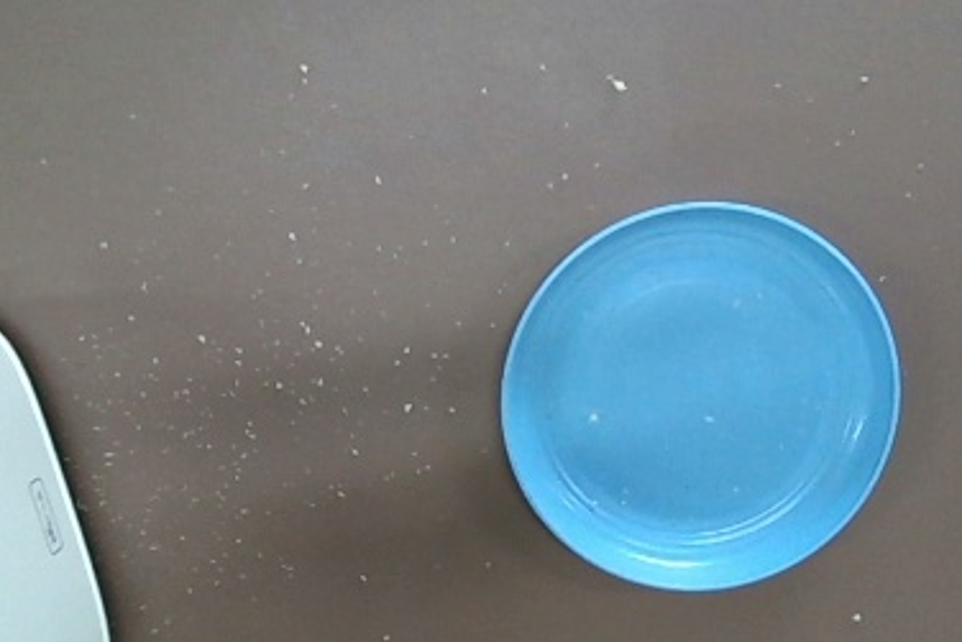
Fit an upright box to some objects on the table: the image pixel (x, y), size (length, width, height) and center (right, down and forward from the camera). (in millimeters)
blue plate: [702, 395]; [193, 192, 21]; [111, 39, 505] mm

